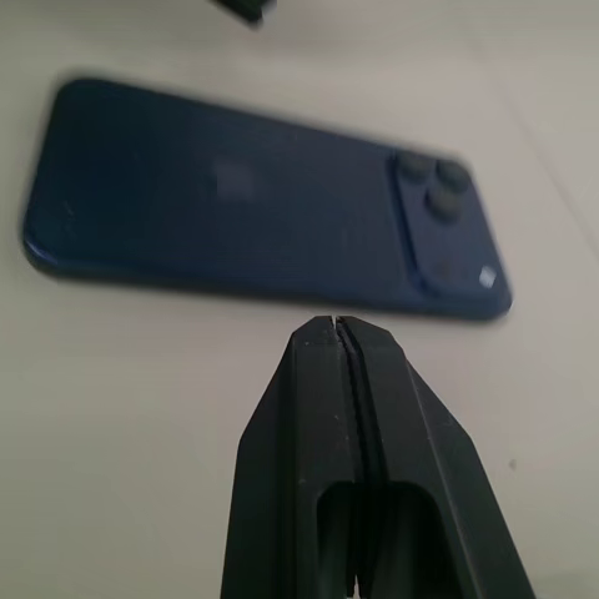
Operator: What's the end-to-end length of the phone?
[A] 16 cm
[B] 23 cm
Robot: [A]
